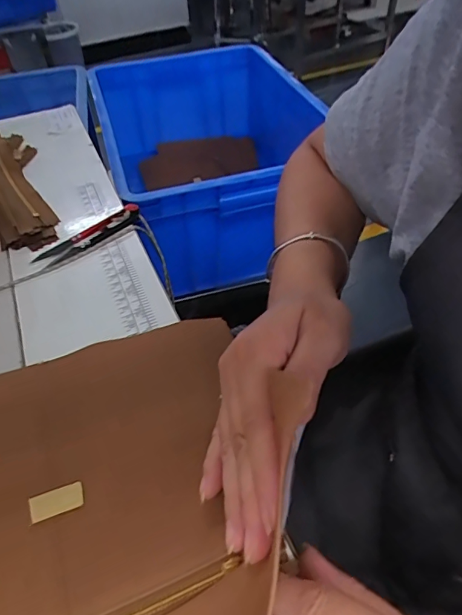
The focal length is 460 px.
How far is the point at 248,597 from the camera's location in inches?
7.18

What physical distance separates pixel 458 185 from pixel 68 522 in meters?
0.281

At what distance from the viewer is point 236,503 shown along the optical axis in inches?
8.76

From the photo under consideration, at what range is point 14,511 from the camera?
9.71 inches

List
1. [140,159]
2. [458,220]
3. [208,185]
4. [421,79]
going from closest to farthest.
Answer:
[458,220], [421,79], [208,185], [140,159]

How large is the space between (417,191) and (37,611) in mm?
307

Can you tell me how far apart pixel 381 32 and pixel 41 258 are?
2.602 m

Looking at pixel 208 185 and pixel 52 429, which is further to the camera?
pixel 208 185

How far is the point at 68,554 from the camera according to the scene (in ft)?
0.753

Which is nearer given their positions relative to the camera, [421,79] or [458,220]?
[458,220]

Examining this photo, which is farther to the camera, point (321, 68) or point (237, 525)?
point (321, 68)

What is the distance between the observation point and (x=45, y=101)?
1.093m

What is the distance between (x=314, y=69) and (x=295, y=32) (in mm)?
221

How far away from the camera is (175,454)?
0.875 feet

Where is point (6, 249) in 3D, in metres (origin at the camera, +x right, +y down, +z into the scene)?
(-0.201, -0.052, 0.413)

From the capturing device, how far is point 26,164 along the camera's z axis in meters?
0.507

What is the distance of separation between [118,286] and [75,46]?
2.660 meters

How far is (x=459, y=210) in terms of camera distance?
263 millimetres

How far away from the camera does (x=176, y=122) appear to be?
1.002 metres

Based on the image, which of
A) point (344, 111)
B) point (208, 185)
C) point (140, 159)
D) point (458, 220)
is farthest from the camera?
point (140, 159)

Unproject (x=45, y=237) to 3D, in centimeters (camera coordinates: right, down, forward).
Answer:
(-16.8, -6.4, 41.9)

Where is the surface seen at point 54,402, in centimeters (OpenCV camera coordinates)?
(-11.2, 6.0, 29.1)

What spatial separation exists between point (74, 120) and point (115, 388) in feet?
1.410
